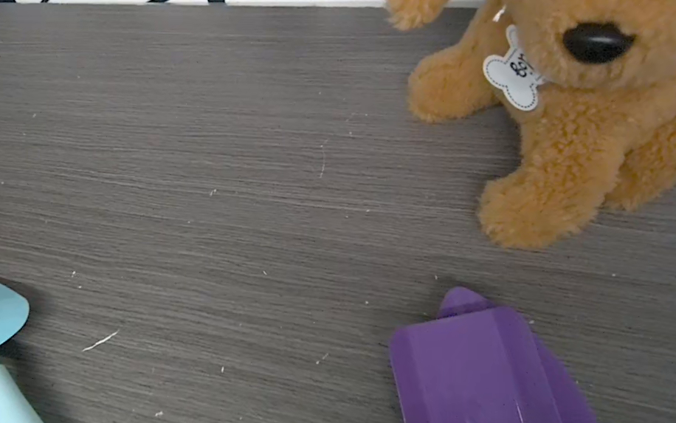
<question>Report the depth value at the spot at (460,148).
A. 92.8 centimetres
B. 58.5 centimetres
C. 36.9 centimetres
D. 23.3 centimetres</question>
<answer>C</answer>
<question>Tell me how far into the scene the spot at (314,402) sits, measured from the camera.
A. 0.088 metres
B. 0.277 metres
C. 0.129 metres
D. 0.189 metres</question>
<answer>B</answer>
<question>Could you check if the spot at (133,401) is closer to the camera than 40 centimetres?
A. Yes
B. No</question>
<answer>A</answer>
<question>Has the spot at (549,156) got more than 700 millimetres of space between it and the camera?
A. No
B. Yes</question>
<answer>A</answer>
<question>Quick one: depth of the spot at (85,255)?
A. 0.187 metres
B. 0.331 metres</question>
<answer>B</answer>
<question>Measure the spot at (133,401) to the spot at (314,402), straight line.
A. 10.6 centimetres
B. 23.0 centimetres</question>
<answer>A</answer>
